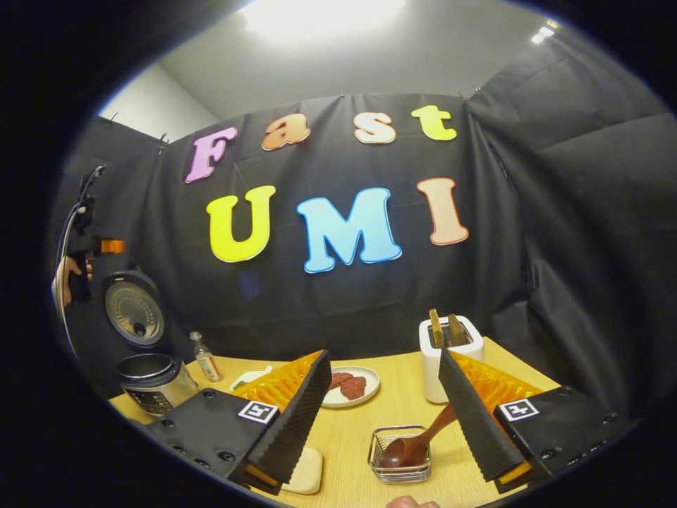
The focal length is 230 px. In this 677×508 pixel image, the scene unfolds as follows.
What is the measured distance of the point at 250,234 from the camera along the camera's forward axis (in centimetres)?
81.2

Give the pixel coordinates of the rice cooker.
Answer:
(147, 367)

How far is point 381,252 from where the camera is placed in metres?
0.781

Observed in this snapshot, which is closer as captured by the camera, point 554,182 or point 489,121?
point 554,182

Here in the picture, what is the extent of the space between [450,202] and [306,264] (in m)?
0.614

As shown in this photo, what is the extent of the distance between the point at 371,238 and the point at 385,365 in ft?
1.593

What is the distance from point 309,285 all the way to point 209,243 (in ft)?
1.542

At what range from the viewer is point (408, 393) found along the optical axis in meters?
0.402

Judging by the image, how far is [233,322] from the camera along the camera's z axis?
0.795 meters

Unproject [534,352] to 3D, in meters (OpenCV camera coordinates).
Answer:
(0.691, 0.419, 0.506)

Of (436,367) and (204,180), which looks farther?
(204,180)

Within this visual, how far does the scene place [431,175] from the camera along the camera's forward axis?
2.657ft

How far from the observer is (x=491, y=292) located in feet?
2.343

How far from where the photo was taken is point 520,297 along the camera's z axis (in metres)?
0.648

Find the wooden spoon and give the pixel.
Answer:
(418, 441)

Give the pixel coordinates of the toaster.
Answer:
[433,372]

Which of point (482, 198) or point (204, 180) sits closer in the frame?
point (482, 198)

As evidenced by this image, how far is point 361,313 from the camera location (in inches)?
30.17

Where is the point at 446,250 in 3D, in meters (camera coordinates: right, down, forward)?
(0.401, -0.018, 0.769)

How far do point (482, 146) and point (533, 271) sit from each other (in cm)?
69.7
